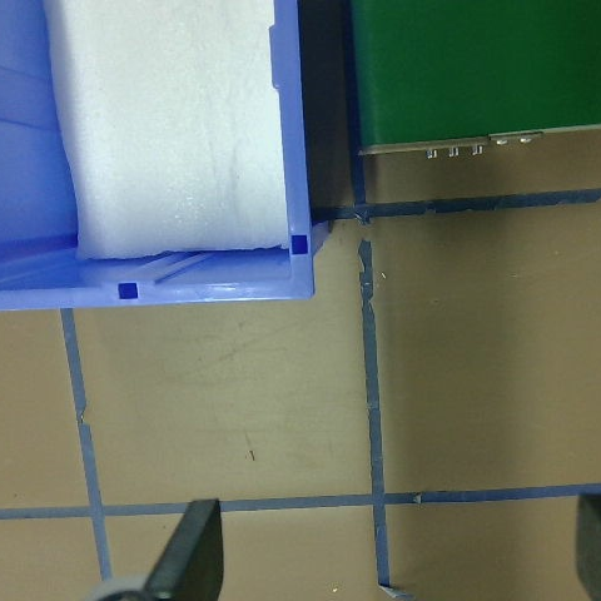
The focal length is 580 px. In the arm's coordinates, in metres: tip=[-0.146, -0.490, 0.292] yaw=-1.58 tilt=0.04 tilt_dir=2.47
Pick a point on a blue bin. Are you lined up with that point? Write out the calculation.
Blue bin: pixel (10, 199)
Going straight down, the gripper lands at: (375, 321)
Error right in the picture ≈ -0.223 m
Error up in the picture ≈ 0.097 m
Picture right, in the arm's axes = (cos(yaw), sin(yaw)) = (cos(-1.58), sin(-1.58)) = (-0.009, -1.000)
Picture up, in the arm's axes = (-sin(yaw), cos(yaw)) = (1.000, -0.009)
Move = error right × picture right + error up × picture up = -0.223 × (-0.009, -1.000) + 0.097 × (1.000, -0.009) = (0.099, 0.222) m
Target = tip + move = (-0.146, -0.490) + (0.099, 0.222) = (-0.047, -0.268) m
Length of the move = √(0.099² + 0.222²) = 0.243 m
Lined up (within 0.02 m)? 0.243 ≥ 0.02, so no
